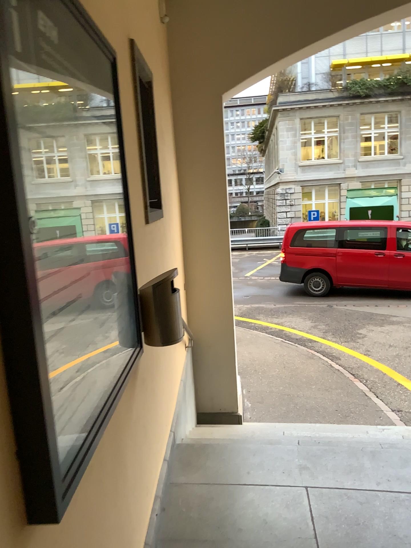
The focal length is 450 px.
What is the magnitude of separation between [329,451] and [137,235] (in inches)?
63.7

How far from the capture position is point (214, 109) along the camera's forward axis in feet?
13.8

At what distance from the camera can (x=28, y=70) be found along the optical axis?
87cm

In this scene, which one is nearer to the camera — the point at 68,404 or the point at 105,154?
the point at 68,404

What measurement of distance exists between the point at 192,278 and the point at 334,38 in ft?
8.16

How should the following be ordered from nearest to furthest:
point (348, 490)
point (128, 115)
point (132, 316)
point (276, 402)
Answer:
point (132, 316) < point (128, 115) < point (348, 490) < point (276, 402)

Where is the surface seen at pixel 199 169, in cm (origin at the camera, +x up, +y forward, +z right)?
(94, 431, -5)

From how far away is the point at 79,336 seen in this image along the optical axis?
111cm

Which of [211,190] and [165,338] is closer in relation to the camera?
[165,338]

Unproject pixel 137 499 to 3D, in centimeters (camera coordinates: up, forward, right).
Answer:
(-93, 182, -27)

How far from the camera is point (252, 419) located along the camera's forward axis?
439 cm

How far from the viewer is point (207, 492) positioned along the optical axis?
2.27 meters

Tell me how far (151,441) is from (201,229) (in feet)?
8.36

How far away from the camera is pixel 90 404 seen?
1.17m

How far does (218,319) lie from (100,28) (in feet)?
10.6

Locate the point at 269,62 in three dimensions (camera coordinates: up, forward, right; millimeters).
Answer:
(1850, 4078, 586)

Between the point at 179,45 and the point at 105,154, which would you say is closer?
the point at 105,154

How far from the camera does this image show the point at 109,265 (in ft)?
4.85

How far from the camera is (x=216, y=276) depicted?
448 cm

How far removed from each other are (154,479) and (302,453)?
882 millimetres

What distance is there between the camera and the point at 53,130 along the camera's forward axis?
103cm

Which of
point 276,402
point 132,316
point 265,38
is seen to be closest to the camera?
point 132,316

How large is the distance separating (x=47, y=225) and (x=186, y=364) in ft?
9.22
